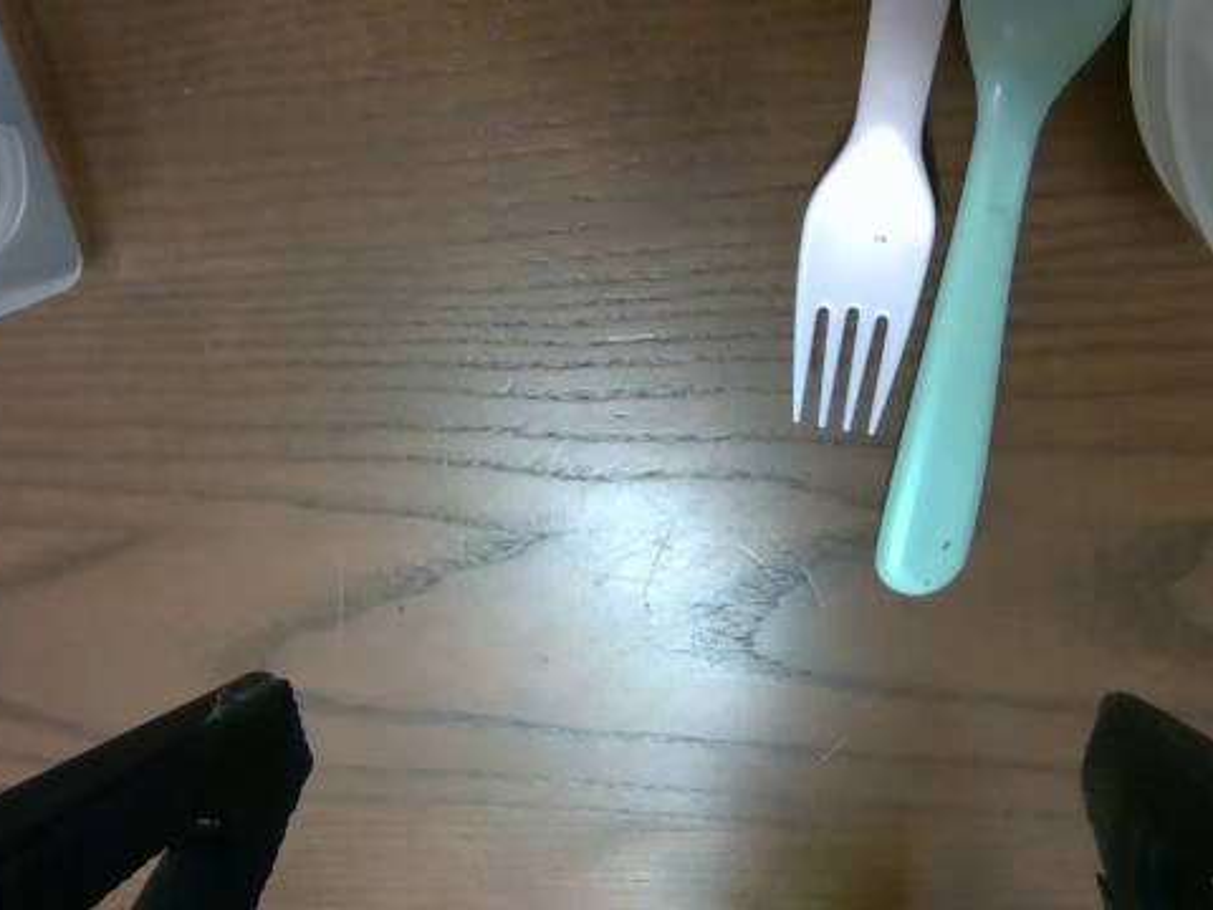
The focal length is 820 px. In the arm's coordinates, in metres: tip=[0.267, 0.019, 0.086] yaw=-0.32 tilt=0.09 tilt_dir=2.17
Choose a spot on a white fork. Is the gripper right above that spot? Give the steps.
White fork: pixel (873, 206)
Going straight down, the gripper lands at: (716, 446)
Error right in the image: about 0.030 m
Error up in the image: about 0.054 m
Image right, in the arm's axes = (cos(yaw), sin(yaw)) = (cos(-0.32), sin(-0.32)) = (0.949, -0.315)
Image up, in the arm's axes = (-sin(yaw), cos(yaw)) = (0.315, 0.949)
Move = error right * image right + error up * image up = 0.030 * (0.949, -0.315) + 0.054 * (0.315, 0.949) = (0.045, 0.042) m
New position = tip + move = (0.267, 0.019) + (0.045, 0.042) = (0.312, 0.061) m
Distance to move = sqrt(0.045^2 + 0.042^2) = 0.062 m
Lined up (within 0.02 m)? 0.062 >= 0.02, so no
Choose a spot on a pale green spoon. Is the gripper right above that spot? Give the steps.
Pale green spoon: pixel (1034, 39)
Going straight down, the gripper lands at: (716, 446)
Error right in the image: about 0.056 m
Error up in the image: about 0.083 m
Image right, in the arm's axes = (cos(yaw), sin(yaw)) = (cos(-0.32), sin(-0.32)) = (0.949, -0.315)
Image up, in the arm's axes = (-sin(yaw), cos(yaw)) = (0.315, 0.949)
Move = error right * image right + error up * image up = 0.056 * (0.949, -0.315) + 0.083 * (0.315, 0.949) = (0.079, 0.061) m
New position = tip + move = (0.267, 0.019) + (0.079, 0.061) = (0.346, 0.080) m
Distance to move = sqrt(0.079^2 + 0.061^2) = 0.100 m
Lined up (within 0.02 m)? 0.100 >= 0.02, so no
